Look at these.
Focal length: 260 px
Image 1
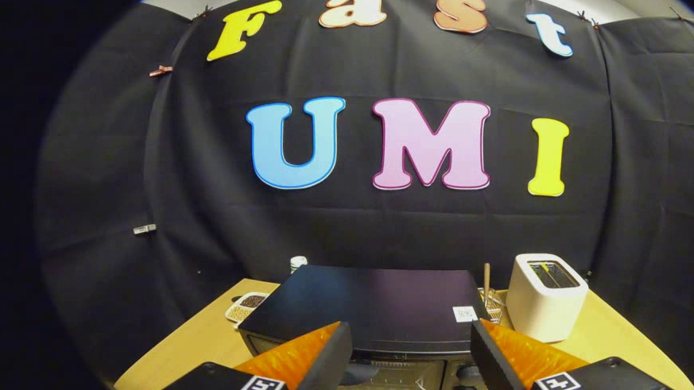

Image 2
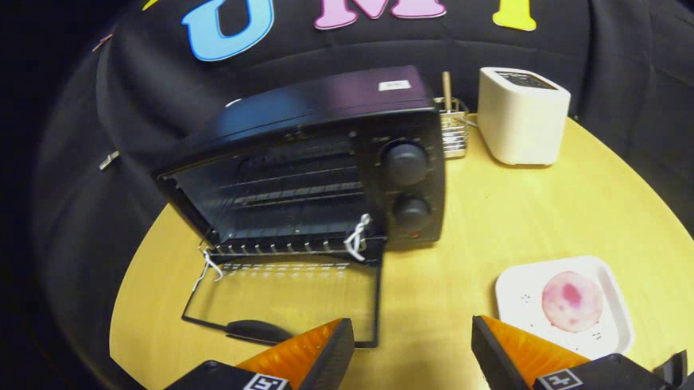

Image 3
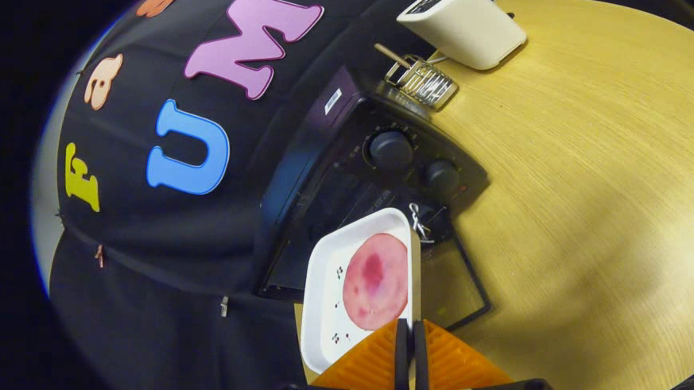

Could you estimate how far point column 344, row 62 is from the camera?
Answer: 0.655 meters
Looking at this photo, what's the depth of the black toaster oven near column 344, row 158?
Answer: 0.217 meters
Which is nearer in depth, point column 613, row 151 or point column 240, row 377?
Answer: Point column 613, row 151
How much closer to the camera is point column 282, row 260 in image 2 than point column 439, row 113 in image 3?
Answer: 0.097 meters
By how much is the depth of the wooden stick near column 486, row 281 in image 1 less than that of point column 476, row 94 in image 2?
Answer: 0.165 meters
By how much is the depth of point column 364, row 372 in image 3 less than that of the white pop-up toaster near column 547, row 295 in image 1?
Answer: 0.239 meters
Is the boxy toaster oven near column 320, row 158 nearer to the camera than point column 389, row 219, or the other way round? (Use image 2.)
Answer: Point column 389, row 219
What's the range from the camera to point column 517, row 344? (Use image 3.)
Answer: 0.165 meters
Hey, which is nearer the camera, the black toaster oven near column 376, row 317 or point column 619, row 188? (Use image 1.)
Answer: The black toaster oven near column 376, row 317
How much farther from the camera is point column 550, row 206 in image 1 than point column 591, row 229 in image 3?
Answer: 0.550 meters
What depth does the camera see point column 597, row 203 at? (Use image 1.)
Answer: 0.659 meters
